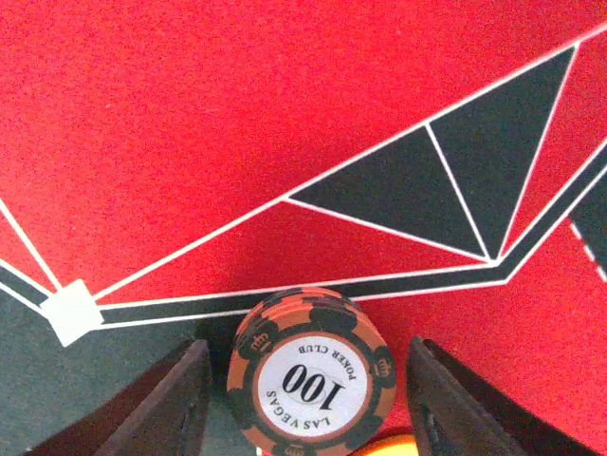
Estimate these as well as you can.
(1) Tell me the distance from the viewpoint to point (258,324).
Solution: approx. 9 cm
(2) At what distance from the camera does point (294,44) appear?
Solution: approx. 9 cm
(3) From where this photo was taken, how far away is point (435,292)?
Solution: approx. 10 cm
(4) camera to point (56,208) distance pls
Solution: approx. 9 cm
